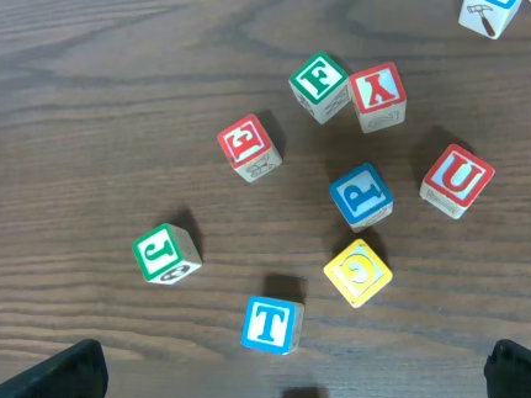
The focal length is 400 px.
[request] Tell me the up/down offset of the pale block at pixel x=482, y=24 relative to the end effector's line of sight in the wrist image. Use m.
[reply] up: 0.075
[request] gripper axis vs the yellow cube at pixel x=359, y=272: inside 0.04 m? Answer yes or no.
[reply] no
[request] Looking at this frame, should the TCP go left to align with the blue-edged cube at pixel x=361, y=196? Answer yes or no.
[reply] no
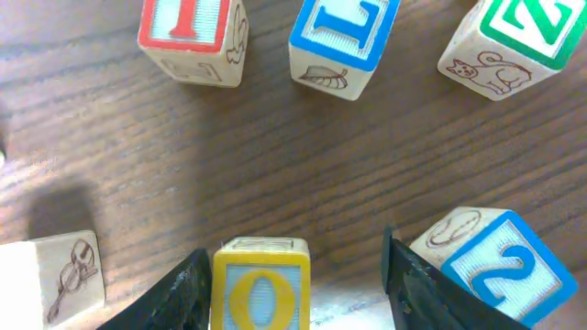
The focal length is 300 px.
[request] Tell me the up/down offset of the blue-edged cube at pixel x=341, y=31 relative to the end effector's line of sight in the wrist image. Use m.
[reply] up: 0.070
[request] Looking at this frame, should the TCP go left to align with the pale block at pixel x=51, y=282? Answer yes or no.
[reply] yes
